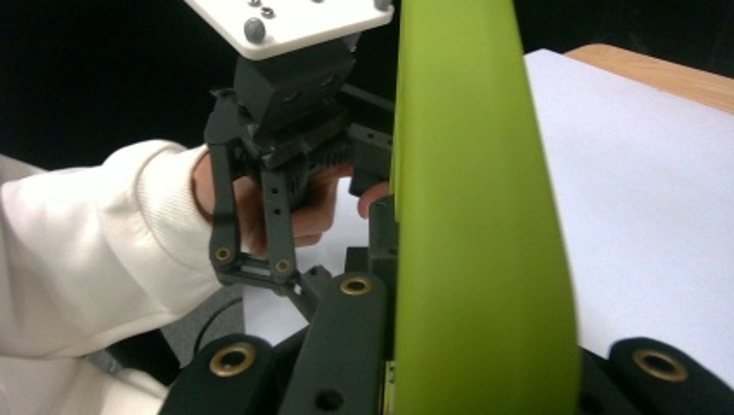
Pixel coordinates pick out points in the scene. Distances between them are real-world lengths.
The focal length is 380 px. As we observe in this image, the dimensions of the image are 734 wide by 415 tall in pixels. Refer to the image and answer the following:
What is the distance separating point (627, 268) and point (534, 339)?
0.895ft

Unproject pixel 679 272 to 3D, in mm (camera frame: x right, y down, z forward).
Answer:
(215, 45, 256)

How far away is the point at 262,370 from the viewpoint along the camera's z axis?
62mm

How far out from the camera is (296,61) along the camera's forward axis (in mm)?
159

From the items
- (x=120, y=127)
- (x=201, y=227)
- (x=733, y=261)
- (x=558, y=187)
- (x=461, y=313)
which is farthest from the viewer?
(x=120, y=127)

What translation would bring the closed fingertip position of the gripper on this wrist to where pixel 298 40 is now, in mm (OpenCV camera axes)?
(-35, -70, 32)

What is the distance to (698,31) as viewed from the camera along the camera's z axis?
115.9cm

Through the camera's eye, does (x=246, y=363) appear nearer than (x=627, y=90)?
Yes

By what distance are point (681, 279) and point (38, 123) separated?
902mm

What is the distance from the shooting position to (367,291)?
7.7 cm

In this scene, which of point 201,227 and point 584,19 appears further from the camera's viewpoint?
point 584,19

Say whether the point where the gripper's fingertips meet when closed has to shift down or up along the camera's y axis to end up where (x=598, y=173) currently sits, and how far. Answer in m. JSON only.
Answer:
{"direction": "up", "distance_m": 0.037}

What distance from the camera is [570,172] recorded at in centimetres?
35.7

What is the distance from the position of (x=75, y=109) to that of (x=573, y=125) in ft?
2.630

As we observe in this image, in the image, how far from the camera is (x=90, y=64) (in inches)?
25.92

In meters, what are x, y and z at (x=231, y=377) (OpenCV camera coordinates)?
(-0.022, 0.028, 0.060)

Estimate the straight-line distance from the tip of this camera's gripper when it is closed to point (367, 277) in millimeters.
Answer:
34

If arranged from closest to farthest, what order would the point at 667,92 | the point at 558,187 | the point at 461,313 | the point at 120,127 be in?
the point at 461,313 → the point at 558,187 → the point at 667,92 → the point at 120,127

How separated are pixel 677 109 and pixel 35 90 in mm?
922

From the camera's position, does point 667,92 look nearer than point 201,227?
No

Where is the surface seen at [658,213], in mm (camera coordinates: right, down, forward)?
(233, 6, 297)

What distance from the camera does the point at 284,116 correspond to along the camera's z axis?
6.79 inches

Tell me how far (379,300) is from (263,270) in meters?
0.082

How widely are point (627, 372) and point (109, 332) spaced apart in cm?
33.7

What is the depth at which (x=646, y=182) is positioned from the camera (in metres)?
0.324

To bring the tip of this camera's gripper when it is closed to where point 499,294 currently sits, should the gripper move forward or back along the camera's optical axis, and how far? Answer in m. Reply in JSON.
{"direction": "back", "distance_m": 0.059}

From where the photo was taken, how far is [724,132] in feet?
1.144
